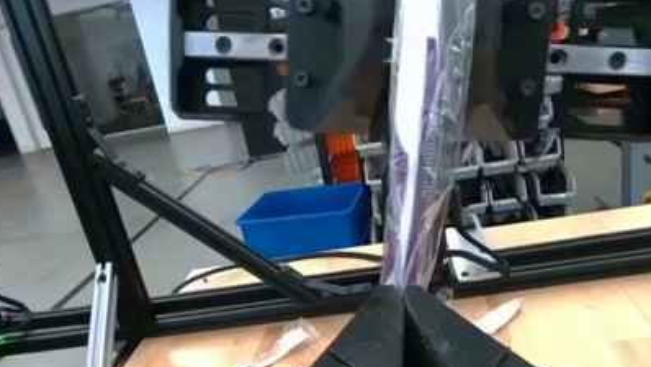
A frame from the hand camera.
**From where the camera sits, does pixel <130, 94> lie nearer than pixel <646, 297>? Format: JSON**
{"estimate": false}

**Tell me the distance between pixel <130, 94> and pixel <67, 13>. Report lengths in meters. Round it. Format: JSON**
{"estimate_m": 0.9}

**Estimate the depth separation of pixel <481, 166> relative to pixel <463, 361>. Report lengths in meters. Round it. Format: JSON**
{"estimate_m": 2.0}

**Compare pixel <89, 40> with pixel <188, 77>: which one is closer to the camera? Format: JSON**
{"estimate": "pixel <188, 77>"}

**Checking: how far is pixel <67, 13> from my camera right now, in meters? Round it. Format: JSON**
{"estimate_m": 5.0}

